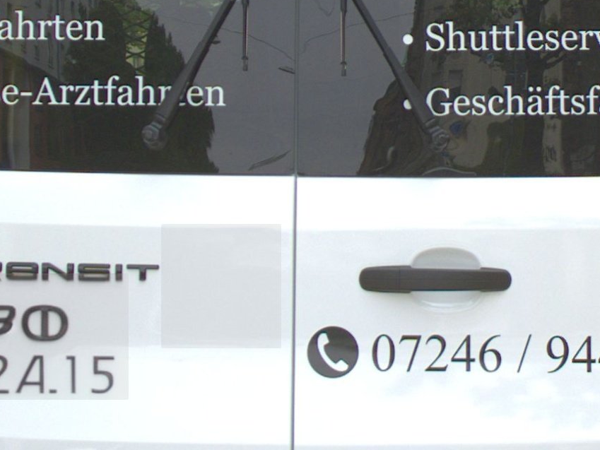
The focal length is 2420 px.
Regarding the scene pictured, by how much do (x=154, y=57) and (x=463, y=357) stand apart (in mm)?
682

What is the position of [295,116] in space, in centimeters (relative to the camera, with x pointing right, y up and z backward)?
(-1, 17, -373)

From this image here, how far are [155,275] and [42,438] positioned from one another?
0.31 meters

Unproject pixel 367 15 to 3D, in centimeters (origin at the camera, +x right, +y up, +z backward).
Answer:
(10, 32, -374)

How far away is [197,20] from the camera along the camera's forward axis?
3.74m

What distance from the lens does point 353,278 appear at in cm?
374

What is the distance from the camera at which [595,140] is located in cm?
378

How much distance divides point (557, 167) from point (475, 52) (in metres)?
0.22

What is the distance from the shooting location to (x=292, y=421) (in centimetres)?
373

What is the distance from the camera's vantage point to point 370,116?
12.2ft

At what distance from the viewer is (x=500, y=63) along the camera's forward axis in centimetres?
377

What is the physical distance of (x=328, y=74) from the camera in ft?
12.5

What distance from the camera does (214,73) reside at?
381cm

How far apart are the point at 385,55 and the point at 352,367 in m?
0.49

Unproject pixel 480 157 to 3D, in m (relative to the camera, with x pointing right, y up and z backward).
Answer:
(0.28, 0.10, -3.77)

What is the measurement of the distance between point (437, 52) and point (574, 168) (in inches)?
11.1

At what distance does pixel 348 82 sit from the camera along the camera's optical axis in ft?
12.3

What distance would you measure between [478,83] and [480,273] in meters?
0.30
